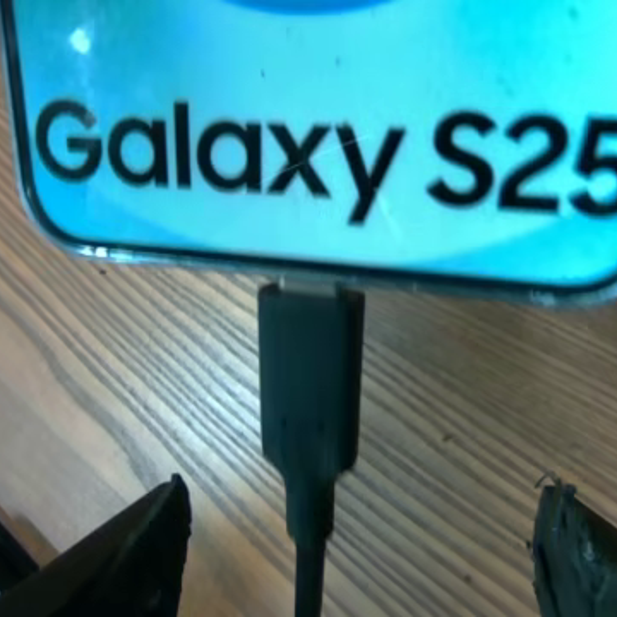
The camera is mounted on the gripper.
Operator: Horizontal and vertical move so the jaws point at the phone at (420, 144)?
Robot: right by 0.6 cm and up by 6.3 cm
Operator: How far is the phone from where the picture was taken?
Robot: 5.3 cm
